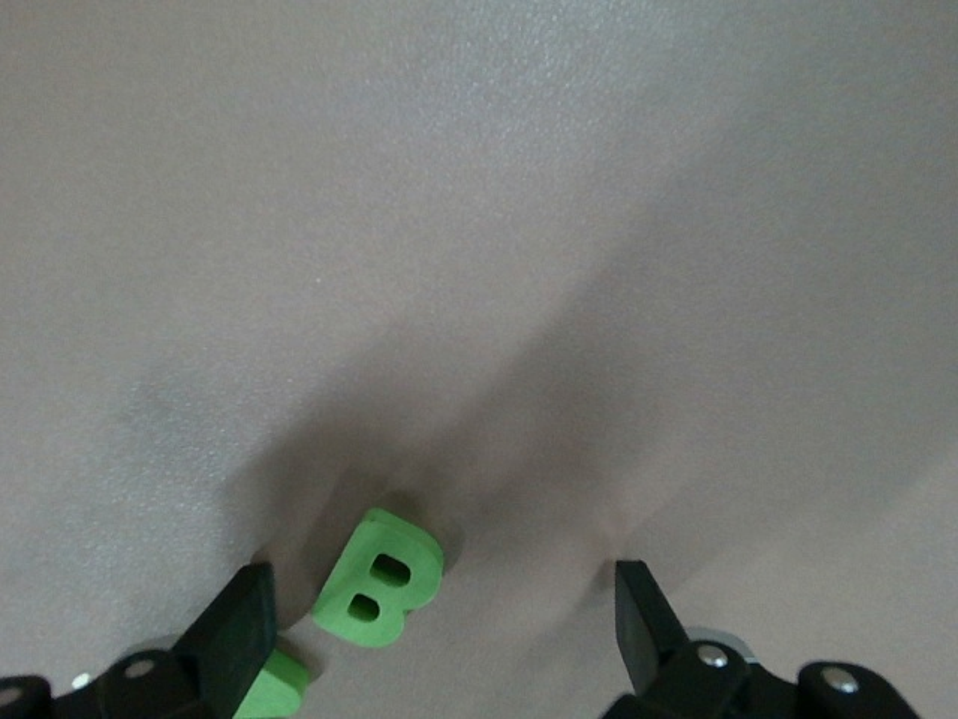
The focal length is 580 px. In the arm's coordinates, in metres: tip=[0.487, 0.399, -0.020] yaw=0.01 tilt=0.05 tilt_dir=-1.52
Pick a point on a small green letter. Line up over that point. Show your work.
Small green letter: pixel (386, 572)
Spot straight below the gripper: (444, 572)
Offset right in the image ≈ -0.013 m
Offset up in the image ≈ 0.010 m
Image right, in the arm's axes = (cos(yaw), sin(yaw)) = (cos(0.01), sin(0.01)) = (1.000, 0.010)
Image up, in the arm's axes = (-sin(yaw), cos(yaw)) = (-0.010, 1.000)
Move = offset right · image right + offset up · image up = -0.013 · (1.000, 0.010) + 0.010 · (-0.010, 1.000) = (-0.013, 0.010) m
Goal = tip + move = (0.487, 0.399) + (-0.013, 0.010) = (0.474, 0.409) m
Distance to move = √((-0.013)² + 0.010²) = 0.016 m
Already lined up (within 0.02 m)? 0.016 < 0.02, so yes
